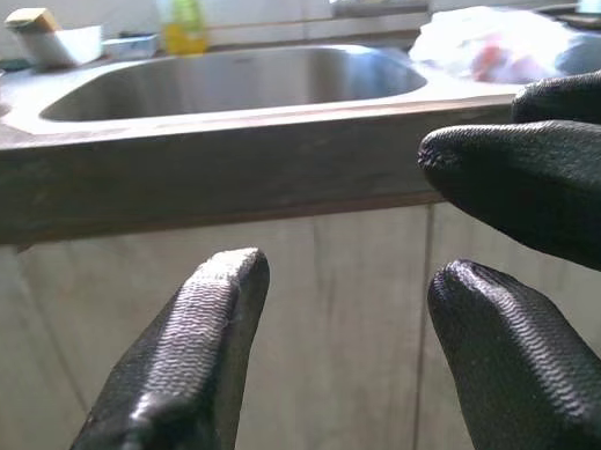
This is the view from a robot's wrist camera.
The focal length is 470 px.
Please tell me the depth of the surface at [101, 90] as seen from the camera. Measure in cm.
67
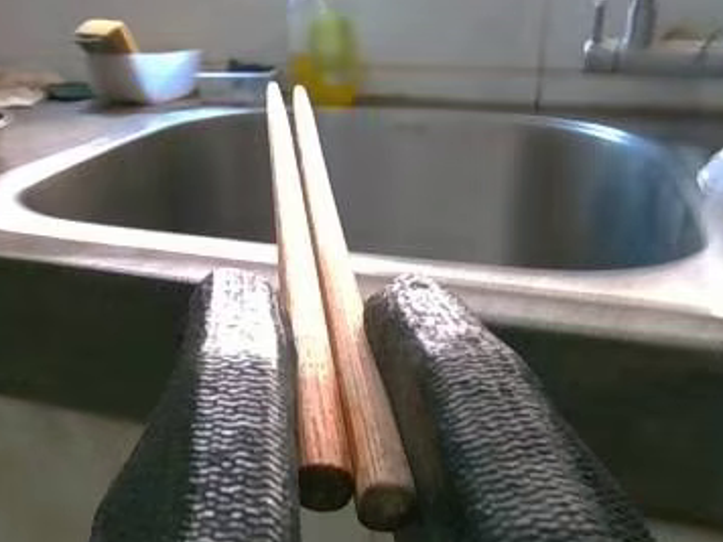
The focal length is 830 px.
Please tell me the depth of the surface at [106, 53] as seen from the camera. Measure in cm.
80
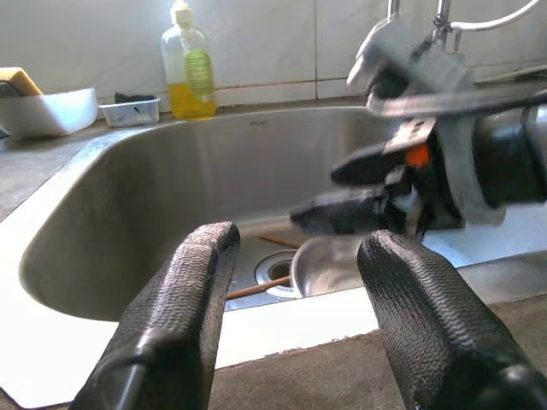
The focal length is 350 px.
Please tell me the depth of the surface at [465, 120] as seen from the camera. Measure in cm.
17
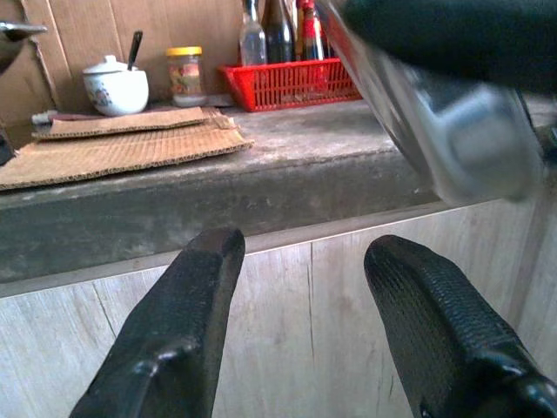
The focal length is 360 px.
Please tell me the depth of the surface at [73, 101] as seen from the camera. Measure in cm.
75
